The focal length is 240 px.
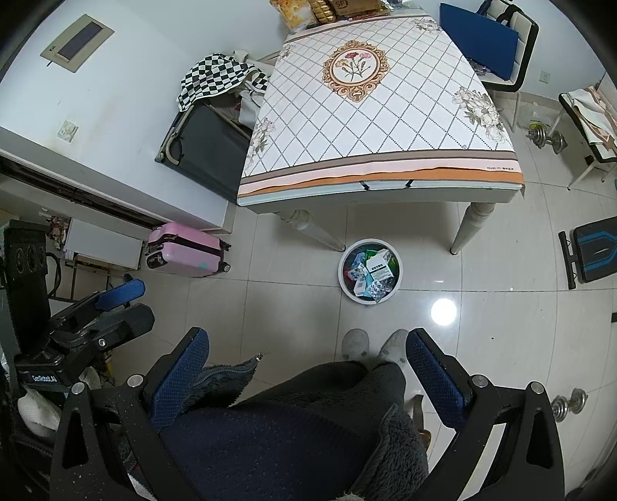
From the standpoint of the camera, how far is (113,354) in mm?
2155

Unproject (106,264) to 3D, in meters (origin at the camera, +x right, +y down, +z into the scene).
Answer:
(-2.070, 0.024, 1.826)

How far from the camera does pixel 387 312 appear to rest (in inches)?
42.02

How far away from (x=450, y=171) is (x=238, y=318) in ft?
4.43

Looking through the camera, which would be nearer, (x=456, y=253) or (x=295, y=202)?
(x=295, y=202)

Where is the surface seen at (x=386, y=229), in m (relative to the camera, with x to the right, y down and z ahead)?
(0.408, -0.166, 1.148)

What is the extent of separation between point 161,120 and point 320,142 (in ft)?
3.54

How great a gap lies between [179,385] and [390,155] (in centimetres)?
51.3

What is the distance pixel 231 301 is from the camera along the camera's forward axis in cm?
145.8

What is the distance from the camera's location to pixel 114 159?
791 mm

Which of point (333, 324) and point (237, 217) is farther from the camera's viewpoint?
point (237, 217)

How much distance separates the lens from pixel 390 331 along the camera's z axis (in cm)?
104.1

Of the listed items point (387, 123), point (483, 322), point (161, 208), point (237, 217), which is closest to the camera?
point (387, 123)

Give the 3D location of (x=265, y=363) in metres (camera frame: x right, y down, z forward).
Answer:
(-0.234, 0.579, 1.272)

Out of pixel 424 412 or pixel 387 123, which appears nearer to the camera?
pixel 387 123

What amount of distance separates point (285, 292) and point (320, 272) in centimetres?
22.9

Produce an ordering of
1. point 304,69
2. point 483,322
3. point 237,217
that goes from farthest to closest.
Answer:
point 237,217
point 483,322
point 304,69

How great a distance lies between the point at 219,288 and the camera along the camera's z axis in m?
1.52

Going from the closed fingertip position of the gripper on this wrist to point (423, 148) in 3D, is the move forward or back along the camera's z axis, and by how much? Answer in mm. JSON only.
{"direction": "forward", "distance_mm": 285}

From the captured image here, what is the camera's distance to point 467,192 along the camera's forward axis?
1.267ft

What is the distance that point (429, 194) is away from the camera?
1.424ft

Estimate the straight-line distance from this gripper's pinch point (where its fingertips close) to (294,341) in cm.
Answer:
117.0

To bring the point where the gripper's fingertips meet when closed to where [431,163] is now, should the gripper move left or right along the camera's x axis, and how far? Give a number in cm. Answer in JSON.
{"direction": "right", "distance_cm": 25.2}

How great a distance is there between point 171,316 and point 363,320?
1.51 metres

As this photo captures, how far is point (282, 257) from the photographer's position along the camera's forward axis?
1365 mm

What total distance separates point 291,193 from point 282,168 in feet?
0.27

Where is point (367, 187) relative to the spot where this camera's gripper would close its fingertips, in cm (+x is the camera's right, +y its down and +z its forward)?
(12.5, -19.0, 33.3)
